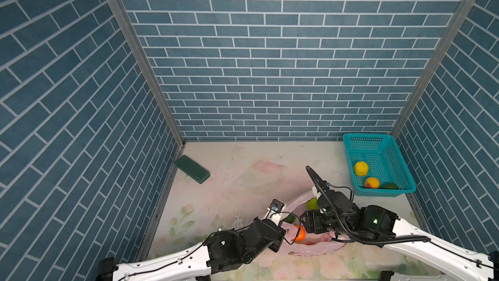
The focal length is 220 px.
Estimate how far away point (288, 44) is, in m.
0.871
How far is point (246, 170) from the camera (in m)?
1.118
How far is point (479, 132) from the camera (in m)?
0.722
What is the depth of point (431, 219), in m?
0.955
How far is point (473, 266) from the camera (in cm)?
41.6
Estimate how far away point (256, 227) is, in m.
0.511
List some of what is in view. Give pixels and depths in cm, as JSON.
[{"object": "yellow lemon fruit", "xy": [361, 167], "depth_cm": 105.4}, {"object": "green rectangular box", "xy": [198, 173], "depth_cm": 110.1}]
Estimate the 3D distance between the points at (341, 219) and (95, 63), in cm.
86.3
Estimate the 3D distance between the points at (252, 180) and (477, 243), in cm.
88.4
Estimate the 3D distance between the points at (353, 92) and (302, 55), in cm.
31.2
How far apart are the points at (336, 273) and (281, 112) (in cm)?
76.4
